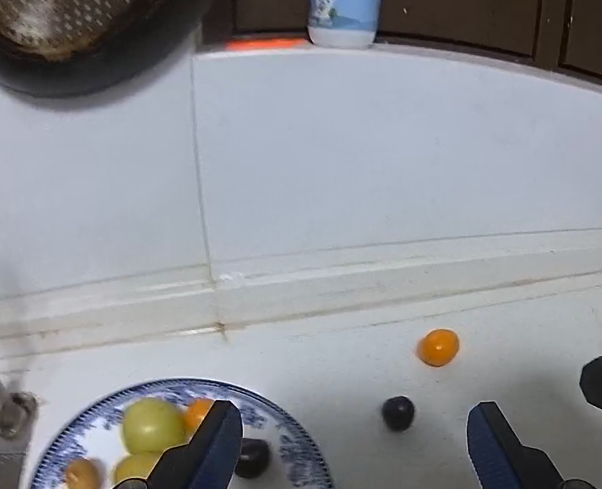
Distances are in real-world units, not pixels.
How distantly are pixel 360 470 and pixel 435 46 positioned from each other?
393 millimetres

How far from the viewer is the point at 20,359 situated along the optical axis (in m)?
0.35

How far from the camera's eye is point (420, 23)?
371 mm

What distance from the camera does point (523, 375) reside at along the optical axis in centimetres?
32.1

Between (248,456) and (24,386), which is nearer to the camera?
(248,456)

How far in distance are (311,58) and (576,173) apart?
0.33m

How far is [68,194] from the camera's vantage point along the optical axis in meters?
0.32

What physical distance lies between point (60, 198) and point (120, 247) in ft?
0.24

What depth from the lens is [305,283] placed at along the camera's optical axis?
0.39m

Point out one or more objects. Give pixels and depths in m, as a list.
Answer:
- brown fruit [82, 477]: 0.219 m

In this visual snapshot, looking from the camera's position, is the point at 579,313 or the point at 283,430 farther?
the point at 579,313

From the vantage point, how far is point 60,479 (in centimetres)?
22.8

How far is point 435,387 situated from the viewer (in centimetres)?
31.9

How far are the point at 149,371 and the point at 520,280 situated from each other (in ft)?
1.36

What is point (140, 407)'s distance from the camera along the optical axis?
0.25 m

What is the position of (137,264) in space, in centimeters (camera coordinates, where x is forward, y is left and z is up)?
(36.3, 15.0, -1.4)

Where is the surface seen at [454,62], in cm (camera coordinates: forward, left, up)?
(32.7, -12.9, 16.6)

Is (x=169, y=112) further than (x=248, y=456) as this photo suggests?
Yes
